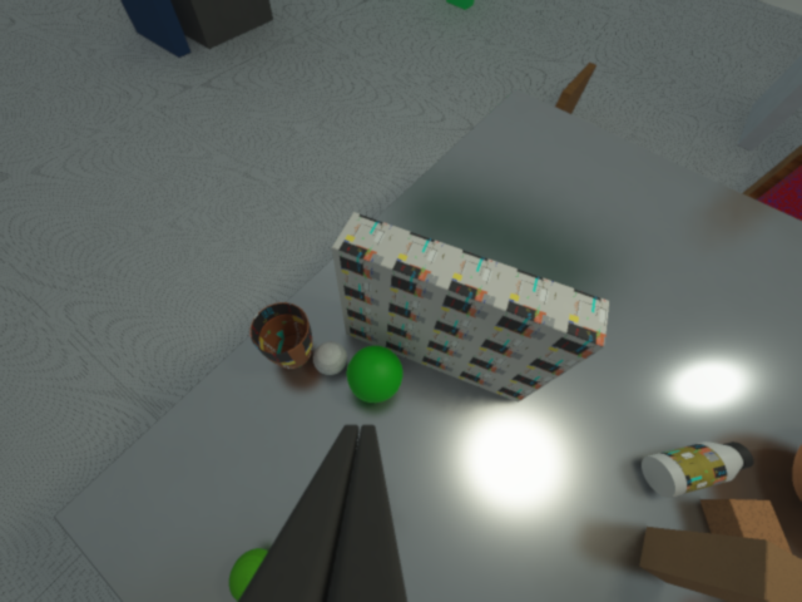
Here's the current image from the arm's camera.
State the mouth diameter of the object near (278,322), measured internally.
Approximately 6.4 cm
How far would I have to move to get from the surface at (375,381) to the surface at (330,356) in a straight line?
Approximately 7.1 cm
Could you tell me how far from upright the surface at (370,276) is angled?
Approximately 0 deg
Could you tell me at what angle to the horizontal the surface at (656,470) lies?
Approximately 90 deg
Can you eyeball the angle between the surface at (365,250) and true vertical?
Approximately 90 deg
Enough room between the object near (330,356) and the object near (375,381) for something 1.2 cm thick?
Nope
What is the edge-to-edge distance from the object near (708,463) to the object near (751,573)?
Approximately 3.5 cm
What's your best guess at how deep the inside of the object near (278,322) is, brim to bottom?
Approximately 7.6 cm
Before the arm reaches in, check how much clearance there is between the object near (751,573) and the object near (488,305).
Approximately 18.8 cm
